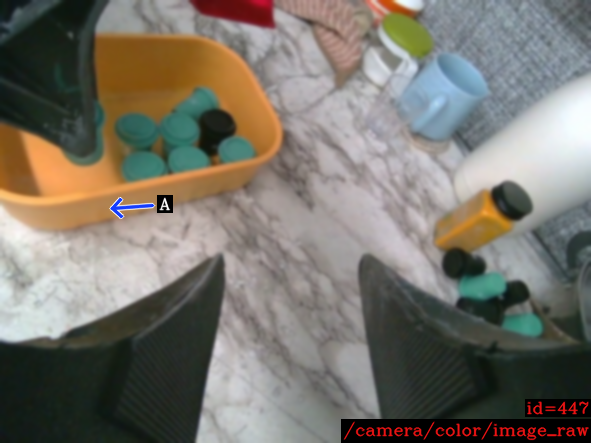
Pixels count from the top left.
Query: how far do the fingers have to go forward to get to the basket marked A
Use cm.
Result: 10.7
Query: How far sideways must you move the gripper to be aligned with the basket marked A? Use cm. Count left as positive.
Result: 13.9
